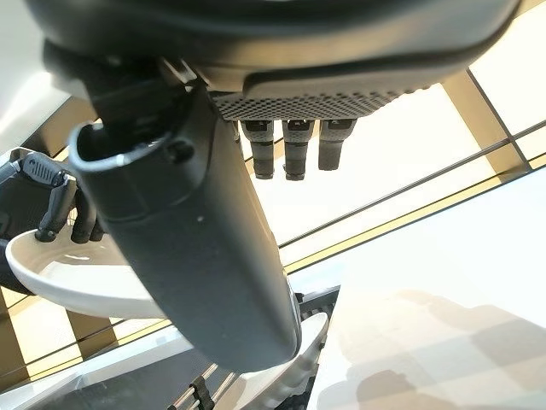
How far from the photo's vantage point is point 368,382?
176 millimetres

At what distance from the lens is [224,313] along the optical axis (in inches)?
2.91

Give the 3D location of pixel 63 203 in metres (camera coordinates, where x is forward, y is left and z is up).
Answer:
(0.245, 0.198, 0.009)

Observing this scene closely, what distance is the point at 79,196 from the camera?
25.8 centimetres

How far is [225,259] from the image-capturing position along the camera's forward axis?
6.2 centimetres

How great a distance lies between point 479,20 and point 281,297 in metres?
0.077

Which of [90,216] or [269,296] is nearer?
[269,296]

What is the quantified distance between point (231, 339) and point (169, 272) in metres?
0.036

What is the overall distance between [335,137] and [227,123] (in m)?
0.092

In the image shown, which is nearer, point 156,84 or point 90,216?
point 156,84

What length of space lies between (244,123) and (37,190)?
0.247 metres

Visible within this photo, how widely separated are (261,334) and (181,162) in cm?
6.2

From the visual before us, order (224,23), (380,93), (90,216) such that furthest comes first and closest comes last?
(90,216) → (380,93) → (224,23)

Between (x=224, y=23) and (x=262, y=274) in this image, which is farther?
(x=262, y=274)

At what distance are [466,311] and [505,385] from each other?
7.6 cm

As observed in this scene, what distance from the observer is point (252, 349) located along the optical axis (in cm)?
8.9

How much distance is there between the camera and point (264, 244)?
70 millimetres

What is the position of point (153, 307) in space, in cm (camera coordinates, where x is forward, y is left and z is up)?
(18.9, 8.7, -6.9)

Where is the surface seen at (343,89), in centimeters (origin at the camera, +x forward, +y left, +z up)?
(5.9, -1.6, 2.8)

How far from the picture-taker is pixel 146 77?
45 millimetres

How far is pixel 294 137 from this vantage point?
0.149 meters

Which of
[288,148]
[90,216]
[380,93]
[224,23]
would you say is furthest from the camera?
[90,216]

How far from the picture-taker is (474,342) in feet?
0.531
